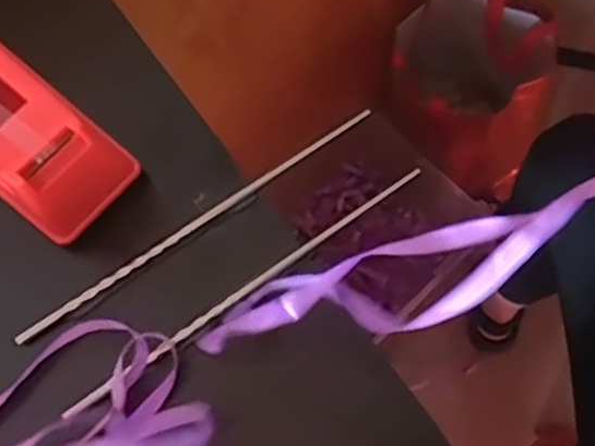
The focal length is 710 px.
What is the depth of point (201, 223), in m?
0.387
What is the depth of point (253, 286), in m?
0.373
